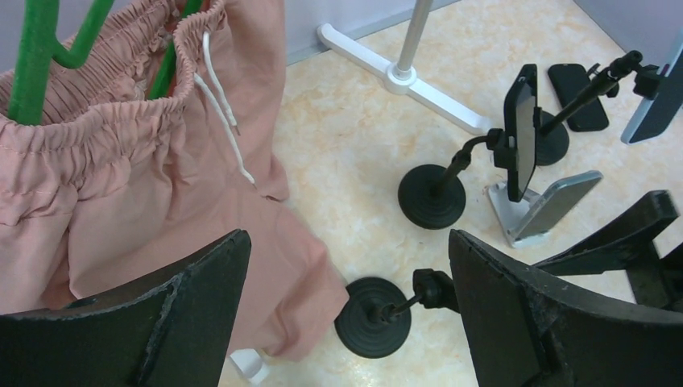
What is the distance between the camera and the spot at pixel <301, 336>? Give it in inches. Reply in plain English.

Along the camera's viewing axis, the spot at pixel <301, 336> is 18.6 in out.

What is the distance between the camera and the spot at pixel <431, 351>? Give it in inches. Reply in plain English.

Along the camera's viewing axis, the spot at pixel <431, 351> is 19.6 in out.

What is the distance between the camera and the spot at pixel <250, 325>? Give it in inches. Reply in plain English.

Along the camera's viewing axis, the spot at pixel <250, 325> is 15.5 in out.

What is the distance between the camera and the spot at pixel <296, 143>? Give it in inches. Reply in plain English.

Along the camera's viewing axis, the spot at pixel <296, 143> is 23.8 in out.

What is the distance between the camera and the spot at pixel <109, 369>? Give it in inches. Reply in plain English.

Along the camera's viewing axis, the spot at pixel <109, 369> is 2.5 in out.

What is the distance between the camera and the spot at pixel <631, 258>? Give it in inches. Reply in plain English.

Along the camera's viewing axis, the spot at pixel <631, 258> is 10.5 in out.

